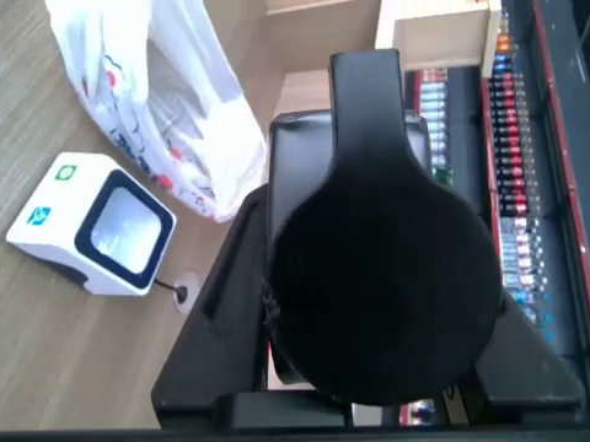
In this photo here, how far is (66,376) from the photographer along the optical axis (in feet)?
1.33

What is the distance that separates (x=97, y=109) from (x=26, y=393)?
0.28 m

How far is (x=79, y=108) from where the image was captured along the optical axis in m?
0.39

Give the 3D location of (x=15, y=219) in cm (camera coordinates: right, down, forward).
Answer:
(-23.8, -0.2, 34.2)

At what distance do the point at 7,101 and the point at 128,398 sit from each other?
35.8cm

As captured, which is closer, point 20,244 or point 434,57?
point 20,244

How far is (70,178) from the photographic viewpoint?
352mm

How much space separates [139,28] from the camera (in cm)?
35.8

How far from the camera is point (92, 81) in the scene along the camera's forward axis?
0.38 meters

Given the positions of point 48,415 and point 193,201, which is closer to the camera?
point 48,415

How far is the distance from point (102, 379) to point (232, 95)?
40.3cm

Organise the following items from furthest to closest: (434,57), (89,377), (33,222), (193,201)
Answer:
(434,57) > (193,201) > (89,377) > (33,222)

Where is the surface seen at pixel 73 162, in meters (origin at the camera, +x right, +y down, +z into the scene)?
(-0.200, -0.053, 0.363)

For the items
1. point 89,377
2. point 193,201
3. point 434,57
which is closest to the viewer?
point 89,377

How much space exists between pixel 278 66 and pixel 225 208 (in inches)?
17.16

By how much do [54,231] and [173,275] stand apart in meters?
0.25

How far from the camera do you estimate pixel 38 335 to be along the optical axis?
14.69 inches

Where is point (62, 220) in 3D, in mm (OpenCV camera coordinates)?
(-190, -1, 328)

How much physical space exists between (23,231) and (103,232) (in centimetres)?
6.0

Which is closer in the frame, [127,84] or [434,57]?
[127,84]

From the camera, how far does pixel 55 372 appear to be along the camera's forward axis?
0.39 metres

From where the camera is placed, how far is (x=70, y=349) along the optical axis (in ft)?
1.34

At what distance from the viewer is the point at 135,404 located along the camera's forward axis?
506 mm
